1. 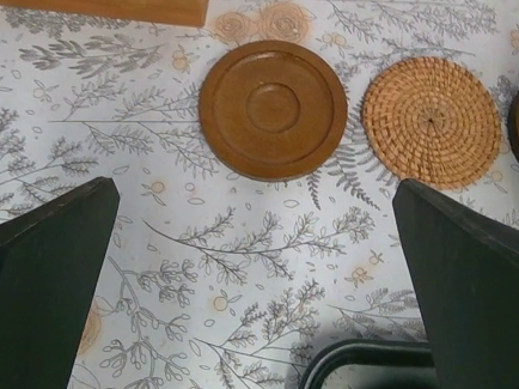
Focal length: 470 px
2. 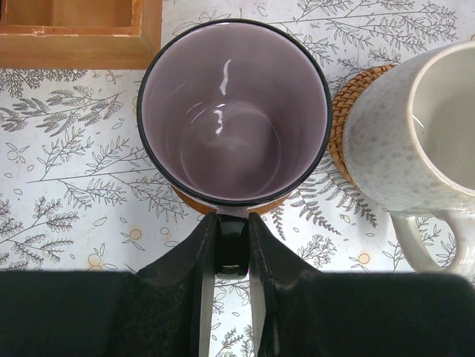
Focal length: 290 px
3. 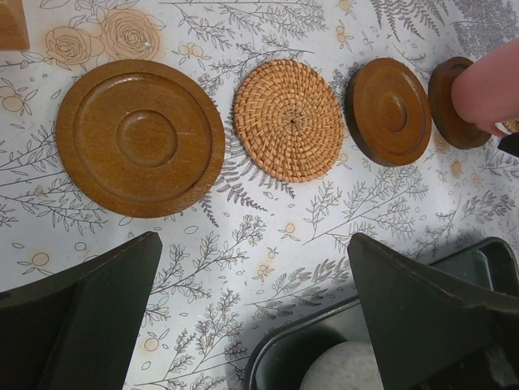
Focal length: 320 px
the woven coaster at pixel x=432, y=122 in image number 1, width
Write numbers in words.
eleven centimetres
